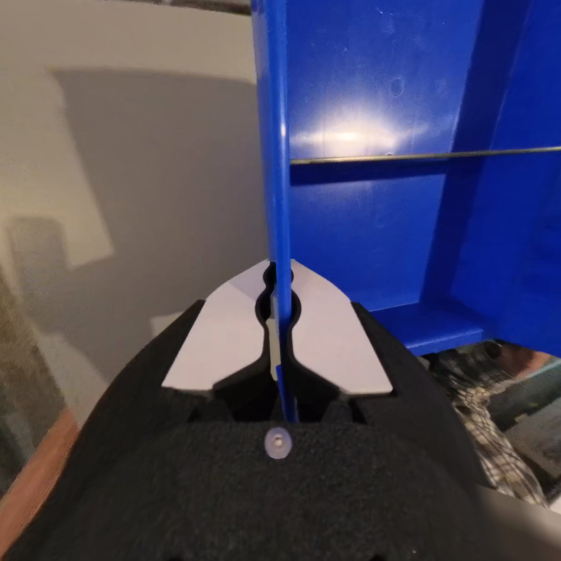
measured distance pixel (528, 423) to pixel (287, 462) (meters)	3.432
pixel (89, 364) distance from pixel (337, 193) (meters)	0.425
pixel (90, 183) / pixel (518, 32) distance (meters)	0.430
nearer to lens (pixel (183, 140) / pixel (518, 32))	pixel (518, 32)
